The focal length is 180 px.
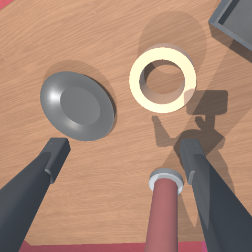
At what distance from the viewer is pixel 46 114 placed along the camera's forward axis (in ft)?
1.420

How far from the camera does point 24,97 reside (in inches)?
17.69

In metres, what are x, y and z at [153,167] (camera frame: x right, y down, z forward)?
(0.073, 0.106, 0.464)

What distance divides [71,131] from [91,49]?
0.198m

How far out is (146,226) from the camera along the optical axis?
613 millimetres

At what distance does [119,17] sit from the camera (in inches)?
12.05

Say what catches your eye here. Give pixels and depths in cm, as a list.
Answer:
- plate (76, 106): 41.9 cm

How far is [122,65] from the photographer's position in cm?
34.7

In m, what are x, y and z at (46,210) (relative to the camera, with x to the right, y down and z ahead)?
(-0.291, 0.315, 0.709)

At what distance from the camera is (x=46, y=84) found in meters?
0.391

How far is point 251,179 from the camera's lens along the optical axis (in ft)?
1.336

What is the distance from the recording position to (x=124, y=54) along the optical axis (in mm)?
336

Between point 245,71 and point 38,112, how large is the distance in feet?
1.488
